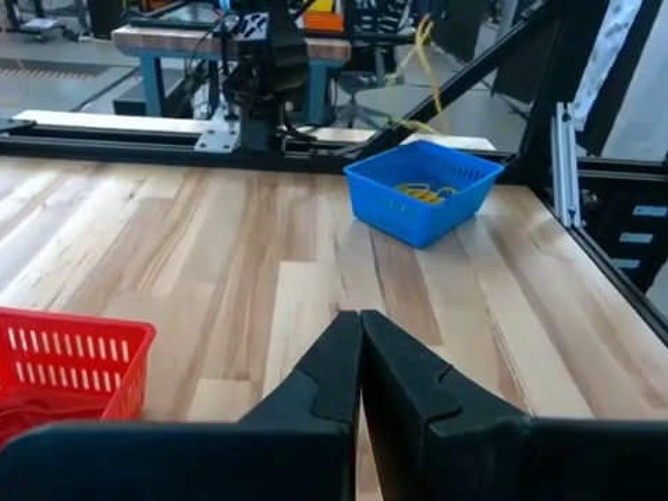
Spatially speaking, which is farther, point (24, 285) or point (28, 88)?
point (28, 88)

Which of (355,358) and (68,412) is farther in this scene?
(68,412)

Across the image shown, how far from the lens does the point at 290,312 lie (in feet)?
1.20

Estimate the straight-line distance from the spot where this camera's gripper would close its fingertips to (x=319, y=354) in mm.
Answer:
32

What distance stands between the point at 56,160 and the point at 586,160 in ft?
2.36

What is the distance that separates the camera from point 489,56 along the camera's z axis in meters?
0.52

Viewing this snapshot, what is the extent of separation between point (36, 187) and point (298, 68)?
1.096 ft

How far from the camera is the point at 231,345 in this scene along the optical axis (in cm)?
32.9

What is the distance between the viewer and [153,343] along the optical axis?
1.063 ft

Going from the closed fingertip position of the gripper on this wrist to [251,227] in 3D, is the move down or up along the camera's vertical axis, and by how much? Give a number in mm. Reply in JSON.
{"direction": "up", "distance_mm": 44}

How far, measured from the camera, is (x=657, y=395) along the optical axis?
0.32m

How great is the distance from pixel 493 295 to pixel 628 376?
115 millimetres

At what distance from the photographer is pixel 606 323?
1.252ft

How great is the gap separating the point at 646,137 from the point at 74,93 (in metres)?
3.93

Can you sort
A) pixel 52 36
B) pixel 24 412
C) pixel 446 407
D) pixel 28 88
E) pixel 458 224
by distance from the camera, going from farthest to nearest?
pixel 52 36, pixel 28 88, pixel 458 224, pixel 24 412, pixel 446 407

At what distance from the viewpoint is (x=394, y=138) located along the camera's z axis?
575mm

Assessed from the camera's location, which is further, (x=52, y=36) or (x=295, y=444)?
(x=52, y=36)

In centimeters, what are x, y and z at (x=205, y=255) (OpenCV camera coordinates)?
(-12.2, 0.5, 42.2)

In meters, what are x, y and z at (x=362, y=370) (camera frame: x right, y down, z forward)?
(0.005, 0.022, 0.083)

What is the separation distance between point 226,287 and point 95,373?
135 millimetres

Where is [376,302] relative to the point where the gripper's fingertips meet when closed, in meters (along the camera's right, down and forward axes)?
(0.029, 0.024, 0.274)

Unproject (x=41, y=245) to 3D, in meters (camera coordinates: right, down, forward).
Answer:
(-0.276, -0.005, 0.413)

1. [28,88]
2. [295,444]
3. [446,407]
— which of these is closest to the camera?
[295,444]

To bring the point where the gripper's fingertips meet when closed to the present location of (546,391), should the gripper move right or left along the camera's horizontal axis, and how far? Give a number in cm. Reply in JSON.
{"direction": "right", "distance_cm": 14.0}

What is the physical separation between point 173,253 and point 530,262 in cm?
34.9

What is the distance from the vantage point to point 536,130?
57.1 cm

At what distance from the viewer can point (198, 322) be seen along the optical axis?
0.35 meters
